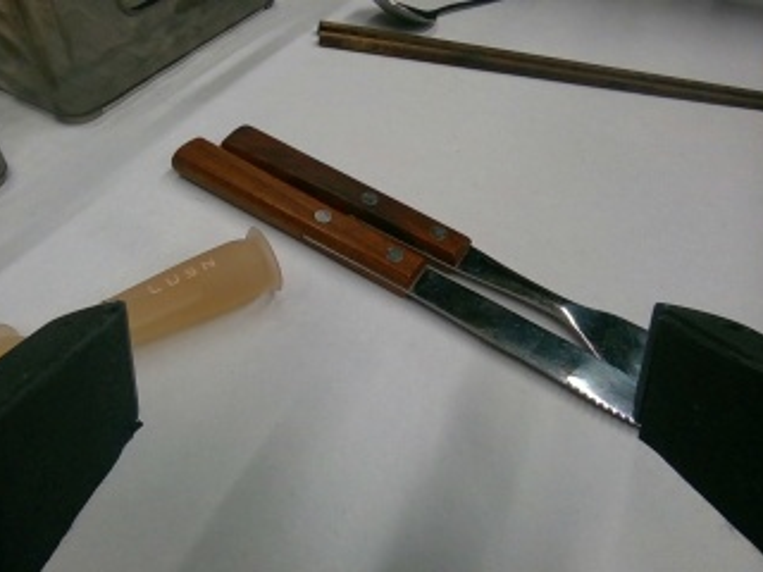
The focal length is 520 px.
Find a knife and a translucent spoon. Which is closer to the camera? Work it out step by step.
Knife: pixel (263, 196), depth ≈ 17.7 cm
Translucent spoon: pixel (220, 280), depth ≈ 14.8 cm
Compare the depths: 14.8 < 17.7
Answer: translucent spoon
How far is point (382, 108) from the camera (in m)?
0.23
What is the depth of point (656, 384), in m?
0.08
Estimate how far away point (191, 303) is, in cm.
14.6
